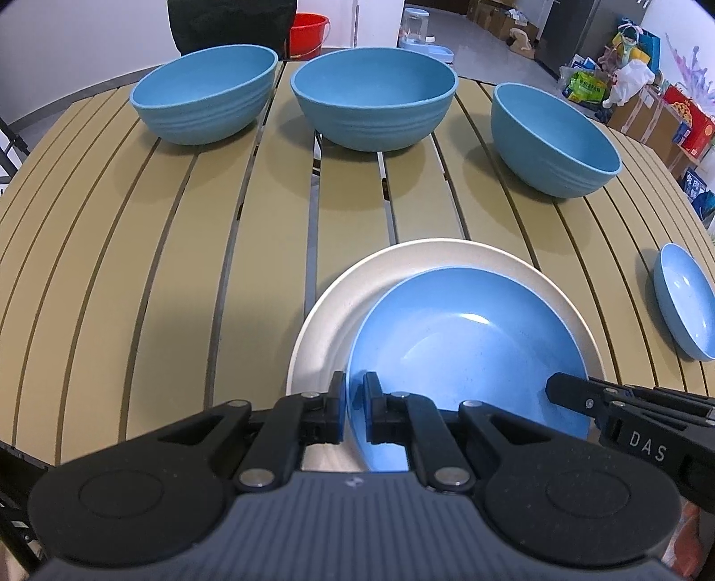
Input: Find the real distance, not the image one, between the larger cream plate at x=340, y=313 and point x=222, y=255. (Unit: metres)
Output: Straight line: 0.101 m.
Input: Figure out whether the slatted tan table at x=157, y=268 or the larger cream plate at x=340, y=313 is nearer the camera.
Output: The larger cream plate is nearer the lens.
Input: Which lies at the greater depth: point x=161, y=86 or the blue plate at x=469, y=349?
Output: The farther one is point x=161, y=86.
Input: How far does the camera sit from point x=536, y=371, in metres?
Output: Depth: 0.172 m.
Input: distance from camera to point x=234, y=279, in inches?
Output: It's roughly 8.3 in from the lens.
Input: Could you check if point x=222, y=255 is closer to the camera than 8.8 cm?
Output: no
